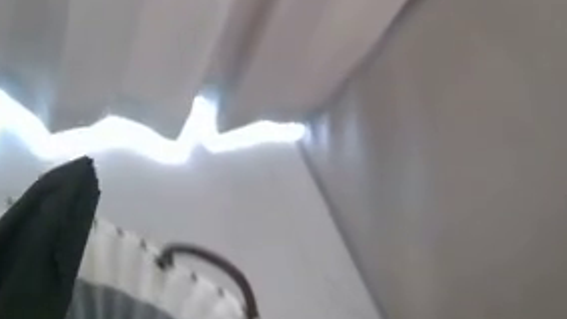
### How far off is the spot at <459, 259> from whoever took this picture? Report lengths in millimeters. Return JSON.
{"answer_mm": 1299}

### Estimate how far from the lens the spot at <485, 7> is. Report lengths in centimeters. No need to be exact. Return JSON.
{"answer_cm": 124}

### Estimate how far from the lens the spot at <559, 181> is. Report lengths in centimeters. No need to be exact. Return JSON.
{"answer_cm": 112}

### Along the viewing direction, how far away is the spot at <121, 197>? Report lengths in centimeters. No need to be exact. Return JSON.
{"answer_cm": 137}

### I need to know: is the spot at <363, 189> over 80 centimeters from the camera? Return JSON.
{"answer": true}

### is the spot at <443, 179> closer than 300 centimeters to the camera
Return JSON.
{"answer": true}

